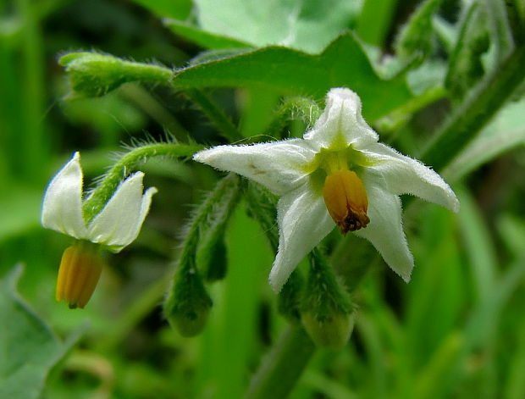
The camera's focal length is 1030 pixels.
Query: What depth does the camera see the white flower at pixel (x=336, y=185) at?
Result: 4.8 cm or so.
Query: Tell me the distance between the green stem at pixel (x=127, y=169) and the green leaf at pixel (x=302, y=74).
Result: I get 1.0 cm.
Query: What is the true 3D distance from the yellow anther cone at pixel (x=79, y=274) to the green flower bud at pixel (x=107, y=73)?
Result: Straight line: 1.1 cm.
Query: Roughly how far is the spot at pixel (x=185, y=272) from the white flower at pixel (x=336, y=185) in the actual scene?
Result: Around 1.1 cm, point to point.
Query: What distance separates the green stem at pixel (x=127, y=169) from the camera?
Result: Approximately 5.1 cm.
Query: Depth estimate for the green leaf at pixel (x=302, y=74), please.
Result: I'd estimate 5.3 cm.
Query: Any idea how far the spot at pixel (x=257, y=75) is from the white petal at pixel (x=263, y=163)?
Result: 0.7 cm
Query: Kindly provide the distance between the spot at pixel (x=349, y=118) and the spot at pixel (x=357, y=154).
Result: My estimate is 0.3 cm.
